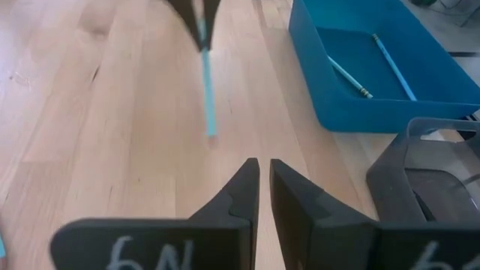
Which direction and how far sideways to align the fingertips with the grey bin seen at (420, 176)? 7.8 inches right.
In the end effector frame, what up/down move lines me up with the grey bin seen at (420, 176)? 3.5 inches down.
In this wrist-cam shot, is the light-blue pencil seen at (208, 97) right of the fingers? Nope.
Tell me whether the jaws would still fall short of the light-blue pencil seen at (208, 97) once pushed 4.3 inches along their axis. Yep.
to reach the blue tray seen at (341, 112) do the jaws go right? Yep.
